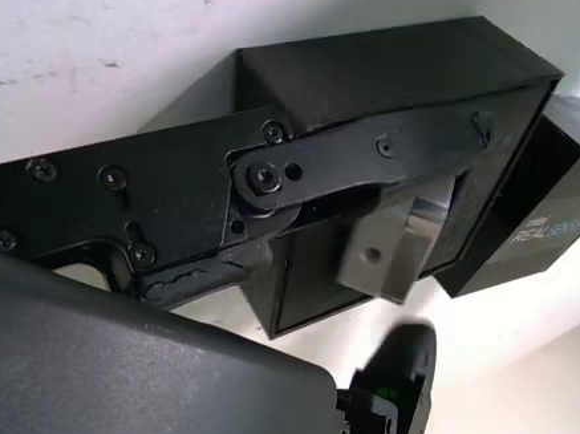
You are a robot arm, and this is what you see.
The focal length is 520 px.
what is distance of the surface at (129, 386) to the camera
Around 61mm.
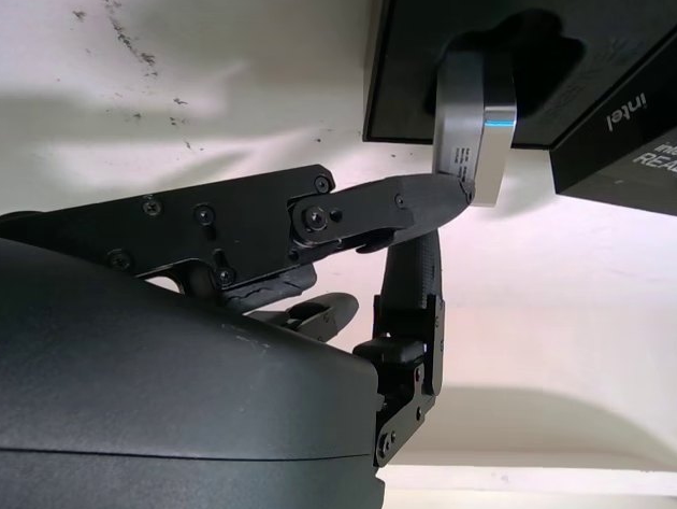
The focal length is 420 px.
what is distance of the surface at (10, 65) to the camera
Around 200mm.
